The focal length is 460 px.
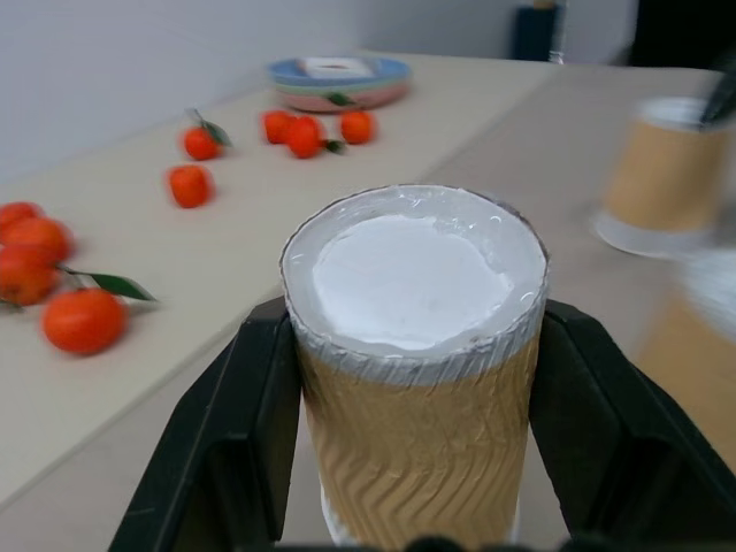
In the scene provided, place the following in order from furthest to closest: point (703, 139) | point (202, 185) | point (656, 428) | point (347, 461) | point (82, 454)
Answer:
1. point (202, 185)
2. point (703, 139)
3. point (82, 454)
4. point (347, 461)
5. point (656, 428)

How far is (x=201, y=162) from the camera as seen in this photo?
478 mm

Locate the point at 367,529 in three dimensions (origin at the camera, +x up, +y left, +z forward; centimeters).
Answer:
(-5.0, 0.0, 8.9)

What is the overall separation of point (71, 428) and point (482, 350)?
0.225 m

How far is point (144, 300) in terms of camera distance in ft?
0.957

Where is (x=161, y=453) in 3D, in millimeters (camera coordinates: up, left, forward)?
(-24, 28, 61)

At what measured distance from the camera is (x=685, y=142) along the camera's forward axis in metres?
0.251

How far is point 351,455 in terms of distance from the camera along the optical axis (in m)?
0.081

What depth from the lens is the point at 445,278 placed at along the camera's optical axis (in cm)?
8.2

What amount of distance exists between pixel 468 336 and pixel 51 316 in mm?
251

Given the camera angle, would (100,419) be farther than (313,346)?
Yes

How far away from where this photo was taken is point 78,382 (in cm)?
23.9

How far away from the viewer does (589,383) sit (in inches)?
2.64

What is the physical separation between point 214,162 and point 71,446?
1.108 feet

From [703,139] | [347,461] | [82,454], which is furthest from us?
[703,139]

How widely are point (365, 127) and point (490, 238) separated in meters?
0.416

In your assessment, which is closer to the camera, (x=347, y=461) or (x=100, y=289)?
(x=347, y=461)

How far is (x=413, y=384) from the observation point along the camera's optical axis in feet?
0.225

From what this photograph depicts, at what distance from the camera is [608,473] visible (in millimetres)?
64

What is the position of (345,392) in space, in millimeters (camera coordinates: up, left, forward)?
(-19, 4, 74)

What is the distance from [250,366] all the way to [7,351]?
0.276m

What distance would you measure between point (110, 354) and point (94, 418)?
0.044 meters
